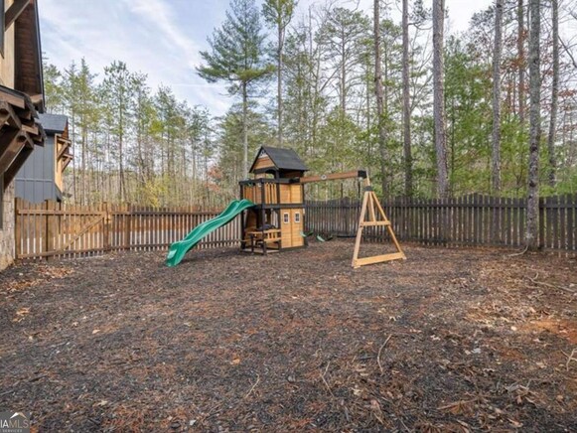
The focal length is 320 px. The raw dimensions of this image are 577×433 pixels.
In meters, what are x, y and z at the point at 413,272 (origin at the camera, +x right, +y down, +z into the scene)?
(2.25, 1.01, 5.89)

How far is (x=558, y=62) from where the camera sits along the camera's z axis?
13.0 metres

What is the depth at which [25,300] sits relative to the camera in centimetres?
454

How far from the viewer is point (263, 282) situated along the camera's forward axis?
5.28 m

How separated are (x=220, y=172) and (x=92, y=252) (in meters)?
19.7

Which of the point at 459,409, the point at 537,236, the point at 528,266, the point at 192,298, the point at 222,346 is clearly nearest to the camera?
the point at 459,409

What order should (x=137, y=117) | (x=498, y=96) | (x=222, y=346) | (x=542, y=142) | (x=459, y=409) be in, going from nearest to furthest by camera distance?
1. (x=459, y=409)
2. (x=222, y=346)
3. (x=498, y=96)
4. (x=542, y=142)
5. (x=137, y=117)

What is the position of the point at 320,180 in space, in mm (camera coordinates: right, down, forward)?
(833, -959, 8607)

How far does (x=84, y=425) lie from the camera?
186 centimetres

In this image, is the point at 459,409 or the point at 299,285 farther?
the point at 299,285

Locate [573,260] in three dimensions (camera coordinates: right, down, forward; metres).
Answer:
(5.78, 0.90, 6.68)

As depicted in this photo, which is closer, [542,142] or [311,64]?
[542,142]

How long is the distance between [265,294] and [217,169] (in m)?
24.6

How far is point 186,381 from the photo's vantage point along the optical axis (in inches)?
91.8

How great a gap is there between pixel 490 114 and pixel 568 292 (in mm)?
9024

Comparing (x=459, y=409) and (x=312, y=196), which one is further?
(x=312, y=196)

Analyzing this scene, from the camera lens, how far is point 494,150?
1005cm

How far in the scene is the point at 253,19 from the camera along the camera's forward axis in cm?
1768

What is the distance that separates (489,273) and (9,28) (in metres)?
10.6

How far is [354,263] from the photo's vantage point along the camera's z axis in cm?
647

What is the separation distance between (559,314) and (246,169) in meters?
16.3

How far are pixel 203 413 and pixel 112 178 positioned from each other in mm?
27489

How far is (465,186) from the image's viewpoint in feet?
39.7
